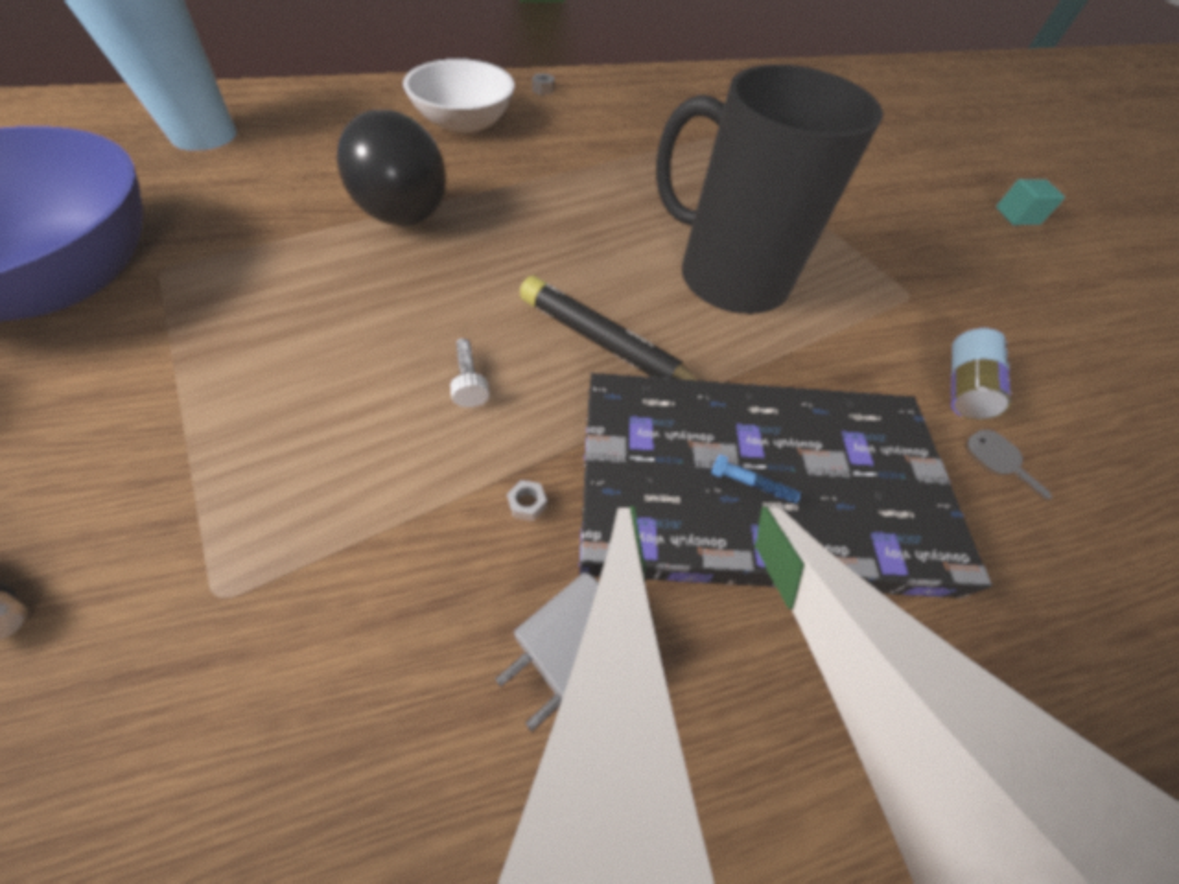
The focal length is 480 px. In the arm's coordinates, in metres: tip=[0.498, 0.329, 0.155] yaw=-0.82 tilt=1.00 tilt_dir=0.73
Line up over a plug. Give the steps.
Plug: at (553, 641)
Where the gripper would land if it went straight down: (628, 629)
Error right in the picture ~ -0.032 m
Error up in the picture ~ -0.010 m
Picture right, in the arm's axes = (cos(yaw), sin(yaw)) = (cos(-0.82), sin(-0.82)) = (0.682, -0.731)
Picture up, in the arm's axes = (-sin(yaw), cos(yaw)) = (0.731, 0.682)
Move = error right * picture right + error up * picture up = -0.032 * (0.682, -0.731) + (-0.010) * (0.731, 0.682) = (-0.029, 0.017) m
New position = tip + move = (0.498, 0.329) + (-0.029, 0.017) = (0.469, 0.346) m
Length of the move = sqrt((-0.029)**2 + 0.017**2) = 0.034 m
Lined up before moving (within 0.02 m)? 0.034 >= 0.02, so no
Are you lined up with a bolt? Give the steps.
Bolt: at (754, 479)
Where the gripper would land if it went straight down: (628, 629)
Error right in the picture ~ 0.056 m
Error up in the picture ~ 0.059 m
Picture right, in the arm's axes = (cos(yaw), sin(yaw)) = (cos(-0.82), sin(-0.82)) = (0.682, -0.731)
Picture up, in the arm's axes = (-sin(yaw), cos(yaw)) = (0.731, 0.682)
Move = error right * picture right + error up * picture up = 0.056 * (0.682, -0.731) + 0.059 * (0.731, 0.682) = (0.081, -0.001) m
New position = tip + move = (0.498, 0.329) + (0.081, -0.001) = (0.579, 0.328) m
Length of the move = sqrt(0.081**2 + (-0.001)**2) = 0.081 m
Lined up (within 0.02 m)? 0.081 >= 0.02, so no
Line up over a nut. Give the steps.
Nut: at (527, 490)
Where the gripper would land if it went straight down: (628, 629)
Error right in the picture ~ -0.047 m
Error up in the picture ~ 0.063 m
Picture right, in the arm's axes = (cos(yaw), sin(yaw)) = (cos(-0.82), sin(-0.82)) = (0.682, -0.731)
Picture up, in the arm's axes = (-sin(yaw), cos(yaw)) = (0.731, 0.682)
Move = error right * picture right + error up * picture up = -0.047 * (0.682, -0.731) + 0.063 * (0.731, 0.682) = (0.014, 0.077) m
New position = tip + move = (0.498, 0.329) + (0.014, 0.077) = (0.512, 0.406) m
Length of the move = sqrt(0.014**2 + 0.077**2) = 0.078 m
Lined up before moving (within 0.02 m)? 0.078 >= 0.02, so no
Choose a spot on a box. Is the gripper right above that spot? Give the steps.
Box: at (789, 441)
Where the gripper would land if it went straight down: (628, 629)
Error right in the picture ~ 0.081 m
Error up in the picture ~ 0.085 m
Picture right, in the arm's axes = (cos(yaw), sin(yaw)) = (cos(-0.82), sin(-0.82)) = (0.682, -0.731)
Picture up, in the arm's axes = (-sin(yaw), cos(yaw)) = (0.731, 0.682)
Move = error right * picture right + error up * picture up = 0.081 * (0.682, -0.731) + 0.085 * (0.731, 0.682) = (0.117, -0.001) m
New position = tip + move = (0.498, 0.329) + (0.117, -0.001) = (0.615, 0.328) m
Length of the move = sqrt(0.117**2 + (-0.001)**2) = 0.117 m
Lined up (within 0.02 m)? 0.117 >= 0.02, so no
